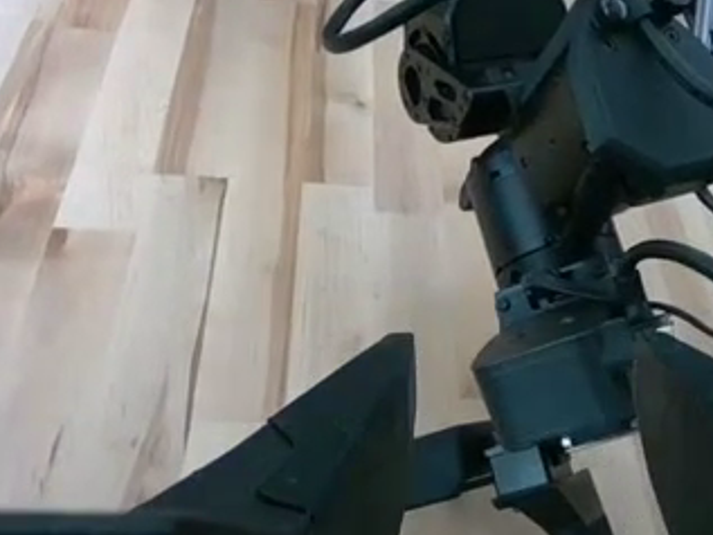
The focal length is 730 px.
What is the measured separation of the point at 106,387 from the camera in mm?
368

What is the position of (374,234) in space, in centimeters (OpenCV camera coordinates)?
(1.2, -1.9, 43.2)

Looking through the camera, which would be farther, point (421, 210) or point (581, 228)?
point (421, 210)

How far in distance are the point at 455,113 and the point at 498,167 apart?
0.095 feet

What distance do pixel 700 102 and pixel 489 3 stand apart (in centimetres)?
10.2

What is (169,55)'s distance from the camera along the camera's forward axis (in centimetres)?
51.0

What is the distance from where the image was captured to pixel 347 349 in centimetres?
38.7

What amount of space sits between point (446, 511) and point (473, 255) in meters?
0.15

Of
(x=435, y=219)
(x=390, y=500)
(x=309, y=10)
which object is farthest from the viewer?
(x=309, y=10)

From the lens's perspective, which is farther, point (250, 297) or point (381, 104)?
point (381, 104)

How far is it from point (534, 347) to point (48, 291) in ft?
0.86

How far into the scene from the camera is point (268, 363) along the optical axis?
1.247 feet

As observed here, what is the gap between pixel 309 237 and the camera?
1.403 ft

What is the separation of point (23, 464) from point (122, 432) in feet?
0.13

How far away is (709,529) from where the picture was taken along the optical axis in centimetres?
7.9

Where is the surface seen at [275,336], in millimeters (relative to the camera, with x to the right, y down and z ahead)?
(-40, 35, 390)

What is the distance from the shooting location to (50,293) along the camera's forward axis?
1.302 feet

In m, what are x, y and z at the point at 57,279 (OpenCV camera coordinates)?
(-0.152, 0.006, 0.402)

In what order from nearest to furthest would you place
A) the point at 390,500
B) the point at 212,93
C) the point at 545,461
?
1. the point at 390,500
2. the point at 545,461
3. the point at 212,93

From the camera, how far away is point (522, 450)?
25.8 centimetres

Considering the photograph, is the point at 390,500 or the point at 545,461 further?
the point at 545,461

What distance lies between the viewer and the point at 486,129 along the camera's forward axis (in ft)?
0.99

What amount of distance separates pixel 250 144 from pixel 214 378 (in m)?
0.16
